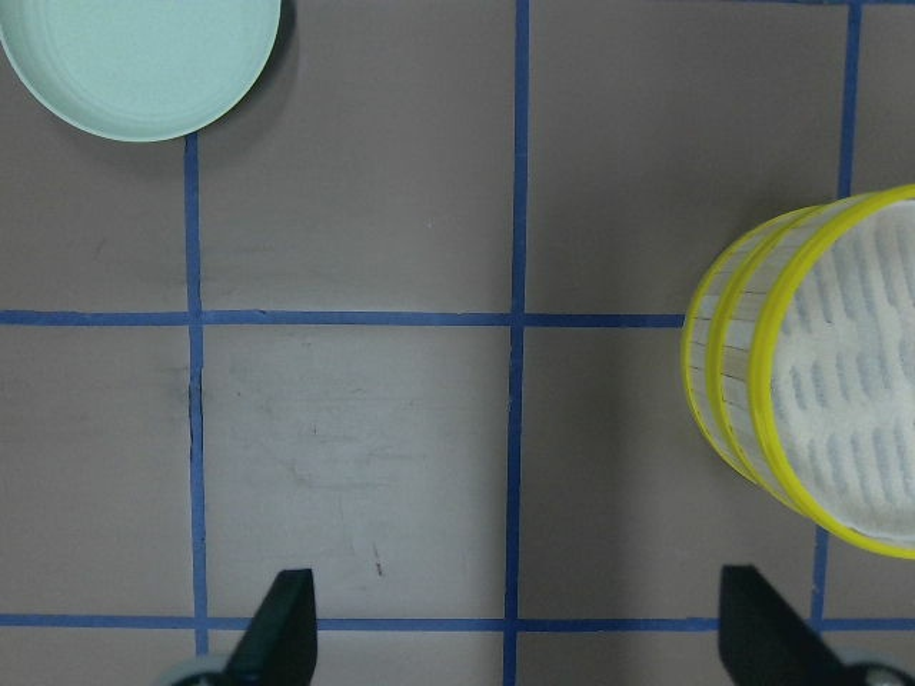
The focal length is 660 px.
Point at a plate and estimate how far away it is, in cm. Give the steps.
Position in the image: (129, 70)
Edge pixels: (16, 70), (260, 70)
Apparent size = 260 - 16 = 244 px
True size ≈ 17.0 cm
Distance = focal length * true size / apparent size = 660 * 17.0 / 244 = 46.0 cm
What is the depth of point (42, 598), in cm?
51.3
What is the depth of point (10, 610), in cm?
51.4
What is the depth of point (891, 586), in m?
0.519
